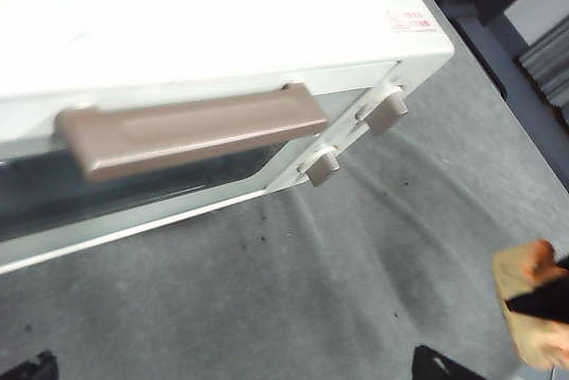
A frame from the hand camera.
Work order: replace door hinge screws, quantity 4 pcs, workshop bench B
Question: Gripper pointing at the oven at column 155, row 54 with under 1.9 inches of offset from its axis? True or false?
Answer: false

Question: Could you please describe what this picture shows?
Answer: A white toaster oven with a brownish handle and two knobs sits on a grey surface, with a tan and orange-brown object partly visible at the right edge.

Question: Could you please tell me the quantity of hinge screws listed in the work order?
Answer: 4 pcs

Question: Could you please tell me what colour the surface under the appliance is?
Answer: Grey

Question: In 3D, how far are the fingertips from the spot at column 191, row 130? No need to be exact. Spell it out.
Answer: five inches

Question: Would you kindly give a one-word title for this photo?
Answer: Appliance

